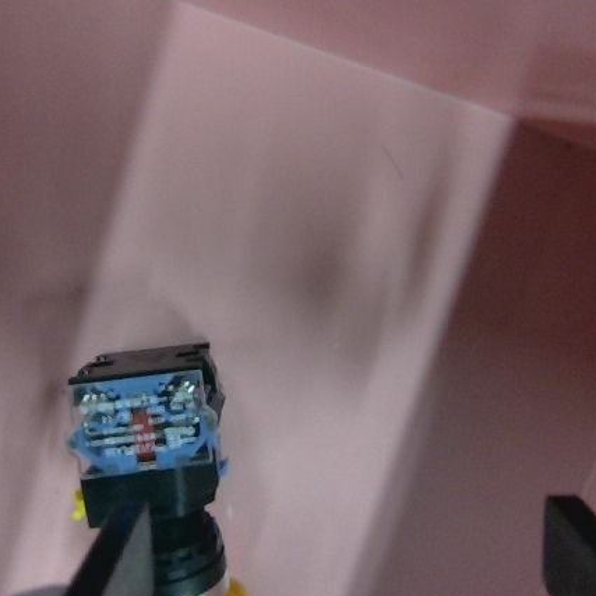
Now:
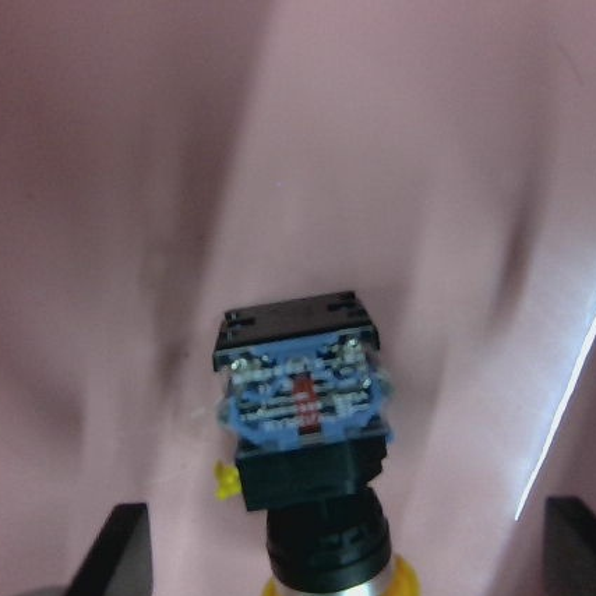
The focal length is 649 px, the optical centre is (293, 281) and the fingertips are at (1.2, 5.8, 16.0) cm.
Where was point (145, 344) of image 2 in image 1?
[29, 378]
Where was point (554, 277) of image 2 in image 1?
[382, 341]
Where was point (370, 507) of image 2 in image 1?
[206, 531]
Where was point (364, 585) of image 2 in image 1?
out of view
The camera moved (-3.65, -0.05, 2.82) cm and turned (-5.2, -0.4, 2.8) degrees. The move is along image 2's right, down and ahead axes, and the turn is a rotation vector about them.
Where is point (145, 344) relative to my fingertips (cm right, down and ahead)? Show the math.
In image 1: (29, 378)
Lens distortion: small
With the camera's turn undone = (29, 378) rotated by (5.2, 0.4, -2.8) degrees = (40, 331)
Disparity in x = 40 - 145 = -105 px
Pixels from centre = 40 - 293 = -253 px
Depth = (focal length · move right - pixels from centre · move ahead) / disparity = (649 · (-3.65) - (-253) · 2.82) / (-105) = (-2368.85 - (-713.46)) / (-105) = -1655.39 / (-105) = 15.8 cm
Right of the camera = (x - centre x) · depth / focal length = (145 - 293) · 15.8 / 649 = -3.6 cm
Down from the camera = (y - centre y) · depth / focal length = (344 - 281) · 15.8 / 649 = 1.5 cm
Offset = (right, down, depth) - fingertips = (-3.6, 1.5, 15.8) - (1.2, 5.8, 16.0) = (-4.8, -4.3, -0.2) cm
Would closing now pinch that exact spot? no
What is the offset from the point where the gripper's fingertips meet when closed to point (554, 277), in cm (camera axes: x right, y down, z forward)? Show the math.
In image 1: (382, 341)
Lens distortion: small
With the camera's turn undone = (382, 341) rotated by (5.2, 0.4, -2.8) degrees = (388, 277)
Disparity in x = 388 - 554 = -166 px
Pixels from centre = 388 - 293 = 95 px
Depth = (focal length · move right - pixels from centre · move ahead) / disparity = (649 · (-3.65) - 95 · 2.82) / (-166) = (-2368.85 - 267.9) / (-166) = -2636.75 / (-166) = 15.9 cm
Right of the camera = (x - centre x) · depth / focal length = (554 - 293) · 15.9 / 649 = 6.4 cm
Down from the camera = (y - centre y) · depth / focal length = (277 - 281) · 15.9 / 649 = -0.1 cm
Offset = (right, down, depth) - fingertips = (6.4, -0.1, 15.9) - (1.2, 5.8, 16.0) = (5.2, -5.9, -0.1) cm
Would closing now pinch that exact spot? no
